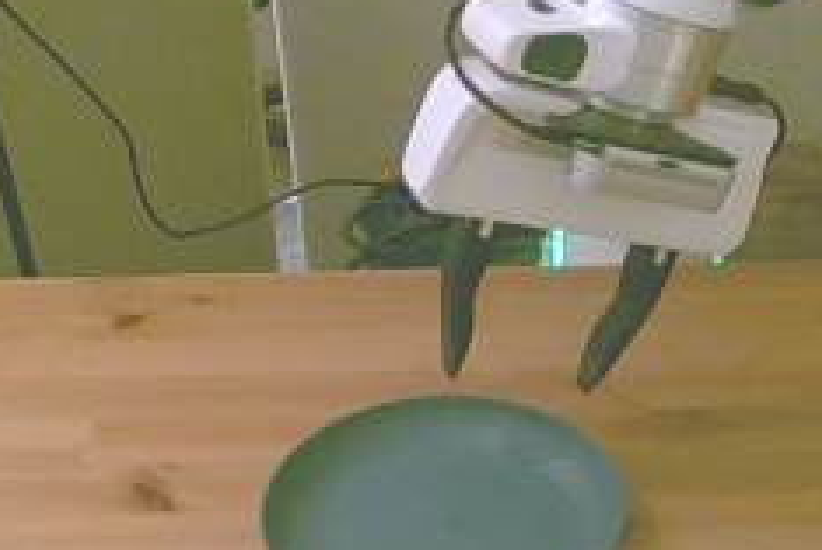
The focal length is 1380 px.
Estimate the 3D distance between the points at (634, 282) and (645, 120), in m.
0.105
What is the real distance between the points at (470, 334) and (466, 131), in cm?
12.3
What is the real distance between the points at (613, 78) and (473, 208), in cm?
9.6
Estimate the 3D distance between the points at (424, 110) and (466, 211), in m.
0.057
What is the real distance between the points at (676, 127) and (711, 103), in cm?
3.2
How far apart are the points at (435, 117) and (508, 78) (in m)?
0.043
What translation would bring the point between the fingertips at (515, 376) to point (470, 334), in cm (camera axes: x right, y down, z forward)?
-2.7, -2.3, -3.8
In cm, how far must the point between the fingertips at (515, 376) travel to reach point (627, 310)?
7.4
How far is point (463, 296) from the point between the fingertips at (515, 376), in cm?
7.4
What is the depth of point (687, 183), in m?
0.740
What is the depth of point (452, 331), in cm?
75.1
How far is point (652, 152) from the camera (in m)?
0.726
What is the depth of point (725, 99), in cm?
73.7
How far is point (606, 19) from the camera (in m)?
0.667
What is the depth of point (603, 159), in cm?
71.8
